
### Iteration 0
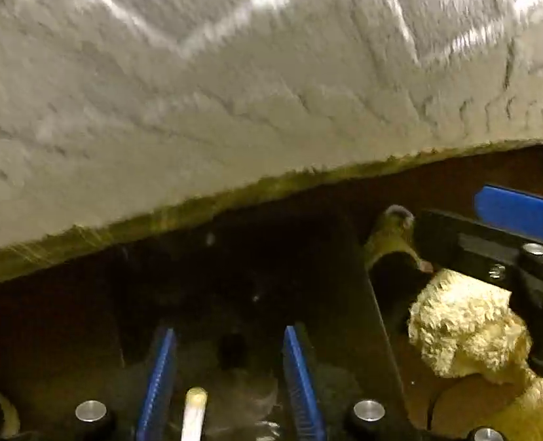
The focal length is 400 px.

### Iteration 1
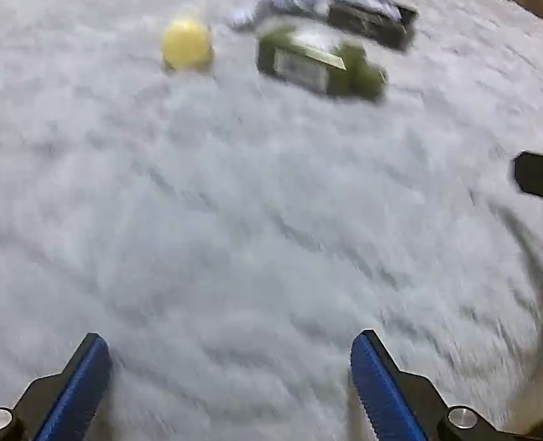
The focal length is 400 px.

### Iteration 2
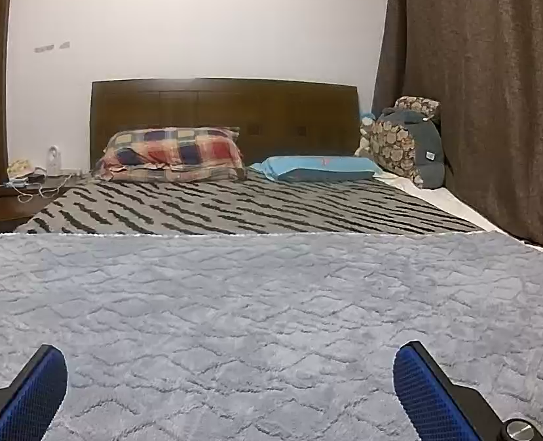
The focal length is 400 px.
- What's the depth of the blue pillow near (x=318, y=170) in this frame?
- 184.0cm.
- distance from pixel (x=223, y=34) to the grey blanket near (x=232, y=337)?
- Around 195.5cm.
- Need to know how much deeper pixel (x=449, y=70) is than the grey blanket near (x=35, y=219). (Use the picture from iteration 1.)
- Pixel (x=449, y=70) is 16.0cm farther back.
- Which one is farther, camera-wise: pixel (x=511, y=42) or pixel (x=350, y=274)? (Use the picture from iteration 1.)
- I'd go with pixel (x=511, y=42).
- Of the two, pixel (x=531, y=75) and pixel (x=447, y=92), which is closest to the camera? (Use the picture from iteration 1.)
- The nearer one is pixel (x=447, y=92).
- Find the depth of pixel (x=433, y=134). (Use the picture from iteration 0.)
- Pixel (x=433, y=134) sits about 21.1cm away.
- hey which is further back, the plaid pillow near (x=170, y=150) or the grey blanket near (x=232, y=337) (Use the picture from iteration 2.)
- I'd go with the plaid pillow.
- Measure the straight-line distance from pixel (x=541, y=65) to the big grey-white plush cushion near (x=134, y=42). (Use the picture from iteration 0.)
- 21.5cm or so.
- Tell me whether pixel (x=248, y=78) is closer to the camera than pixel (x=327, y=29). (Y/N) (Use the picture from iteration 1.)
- Y
